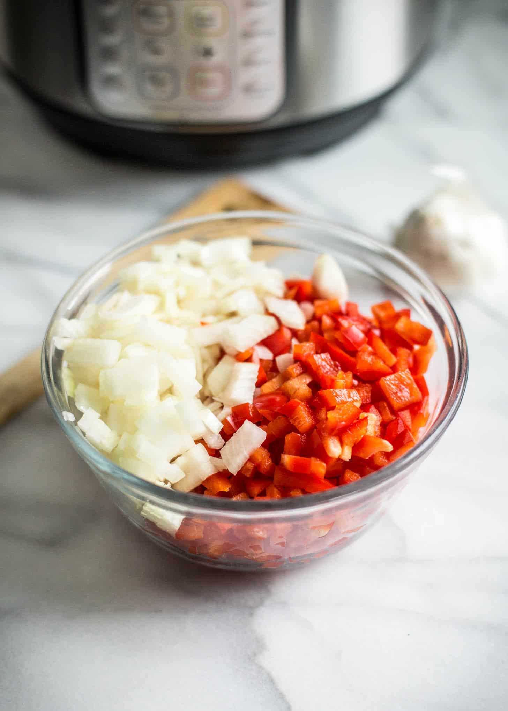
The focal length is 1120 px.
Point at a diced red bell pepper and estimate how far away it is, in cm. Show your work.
Location: (300, 480)
Edges: (273, 476), (333, 487)
Size in the image = √((333 − 273)² + (487 − 476)²) = 61 px
Physical size ≈ 2.2 cm
Distance = focal length × physical size ÷ size in the image = 1120 × 2.2 ÷ 61 = 40.4 cm
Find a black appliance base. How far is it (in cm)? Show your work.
Location: (208, 143)
Edges: (63, 134), (376, 111)
Size in the image = √((376 − 63)² + (134 − 111)²) = 314 px
Physical size ≈ 17.2 cm
Distance = focal length × physical size ÷ size in the image = 1120 × 17.2 ÷ 314 = 61.4 cm
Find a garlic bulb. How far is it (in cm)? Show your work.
Location: (456, 237)
Edges: (410, 213), (507, 264)
Size in the image = √((507 − 410)² + (264 − 213)²) = 110 px
Physical size ≈ 5.5 cm
Distance = focal length × physical size ÷ size in the image = 1120 × 5.5 ÷ 110 = 56.0 cm
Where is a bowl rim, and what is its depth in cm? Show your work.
Location: (283, 502)
Edges: (45, 381), (464, 370)
Size in the image = √((464 − 45)² + (381 − 370)²) = 419 px
Physical size ≈ 15.5 cm
Distance = focal length × physical size ÷ size in the image = 1120 × 15.5 ÷ 419 = 41.4 cm
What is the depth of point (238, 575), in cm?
44.4
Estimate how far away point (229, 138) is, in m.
0.591
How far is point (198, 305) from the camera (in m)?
0.477
